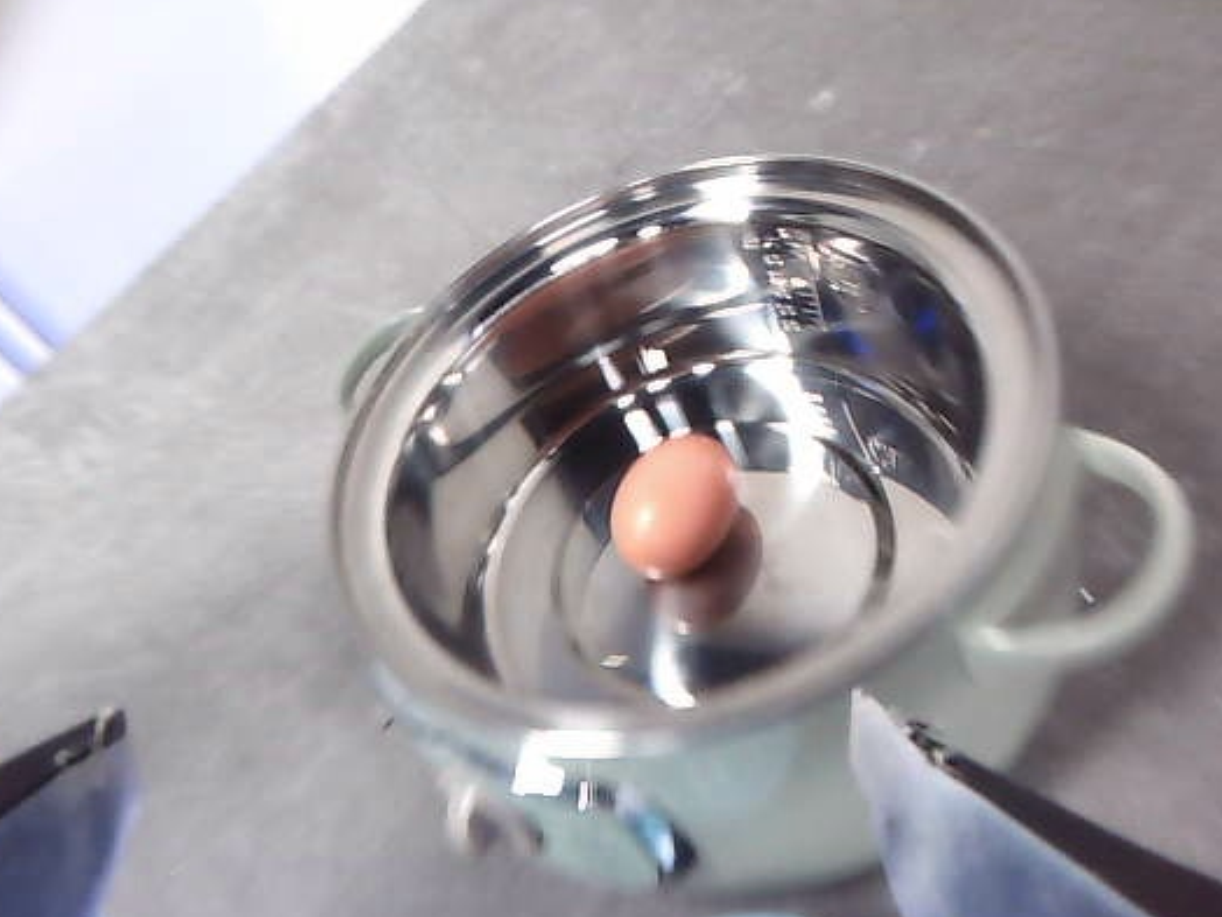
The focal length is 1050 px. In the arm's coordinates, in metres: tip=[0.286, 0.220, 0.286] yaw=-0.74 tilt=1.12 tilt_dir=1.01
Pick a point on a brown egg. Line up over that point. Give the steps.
Brown egg: at (675, 505)
Where the gripper would land: below the image
Gap right in the image ≈ 0.002 m
Gap up in the image ≈ 0.189 m
Image right, in the arm's axes = (cos(yaw), sin(yaw)) = (cos(-0.74), sin(-0.74)) = (0.738, -0.674)
Image up, in the arm's axes = (-sin(yaw), cos(yaw)) = (0.674, 0.738)
Move = gap right * image right + gap up * image up = 0.002 * (0.738, -0.674) + 0.189 * (0.674, 0.738) = (0.129, 0.138) m
New position = tip + move = (0.286, 0.220) + (0.129, 0.138) = (0.415, 0.358) m
Length of the move = sqrt(0.129^2 + 0.138^2) = 0.189 m
Already lined up (within 0.02 m)? 0.189 >= 0.02, so no
